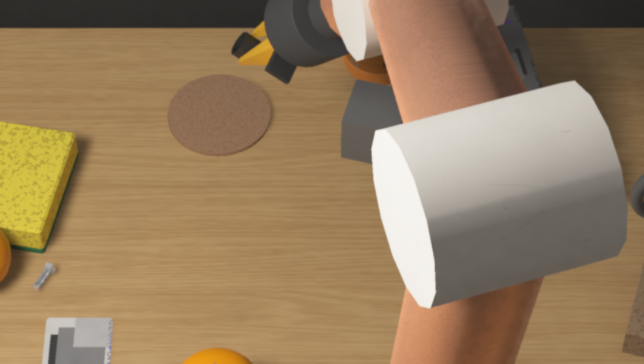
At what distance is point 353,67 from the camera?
1.78 metres

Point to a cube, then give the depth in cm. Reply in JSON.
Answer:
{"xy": [367, 118], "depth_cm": 169.3}

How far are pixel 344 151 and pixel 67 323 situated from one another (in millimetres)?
284

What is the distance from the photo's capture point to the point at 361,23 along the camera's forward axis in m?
1.33

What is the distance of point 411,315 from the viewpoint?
1106 mm

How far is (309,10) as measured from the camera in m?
1.46

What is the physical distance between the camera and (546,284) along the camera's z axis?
1.65 meters

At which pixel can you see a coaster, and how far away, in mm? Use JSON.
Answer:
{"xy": [219, 115], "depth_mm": 1753}

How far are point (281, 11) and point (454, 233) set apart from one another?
1.758 ft

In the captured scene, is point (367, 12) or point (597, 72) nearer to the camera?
point (367, 12)

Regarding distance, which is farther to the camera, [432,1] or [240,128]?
[240,128]

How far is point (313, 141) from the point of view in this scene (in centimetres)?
174.1

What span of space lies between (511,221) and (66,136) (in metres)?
0.80

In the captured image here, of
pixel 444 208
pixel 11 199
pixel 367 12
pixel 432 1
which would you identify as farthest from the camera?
pixel 11 199

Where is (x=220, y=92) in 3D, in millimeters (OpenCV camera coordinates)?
(-90, -79, 1769)

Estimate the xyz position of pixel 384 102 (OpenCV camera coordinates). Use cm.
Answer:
(5.3, -6.8, 170.4)

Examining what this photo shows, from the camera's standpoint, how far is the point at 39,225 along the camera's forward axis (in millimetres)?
1644

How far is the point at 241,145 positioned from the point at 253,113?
0.04 meters

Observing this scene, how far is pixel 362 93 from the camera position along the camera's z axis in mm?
1710
